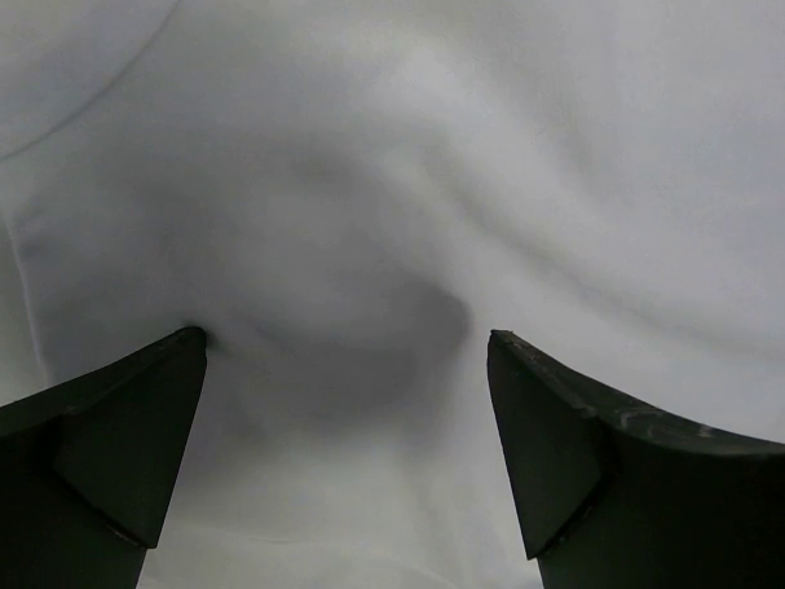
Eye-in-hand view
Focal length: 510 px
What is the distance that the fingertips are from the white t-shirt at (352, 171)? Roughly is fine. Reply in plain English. The fingertips are 5 cm from the white t-shirt at (352, 171).
